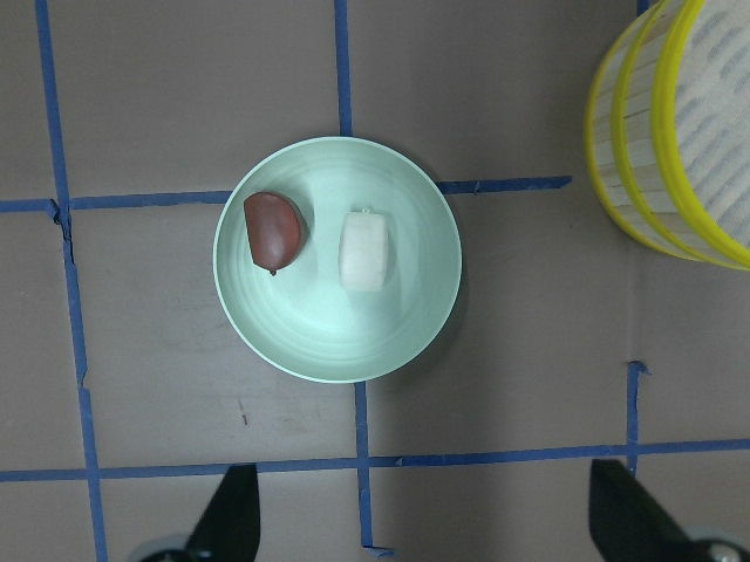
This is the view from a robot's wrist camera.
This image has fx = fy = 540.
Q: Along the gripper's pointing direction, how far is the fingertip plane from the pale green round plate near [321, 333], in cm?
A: 30.5 centimetres
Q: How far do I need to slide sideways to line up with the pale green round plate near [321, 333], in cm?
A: left by 6.3 centimetres
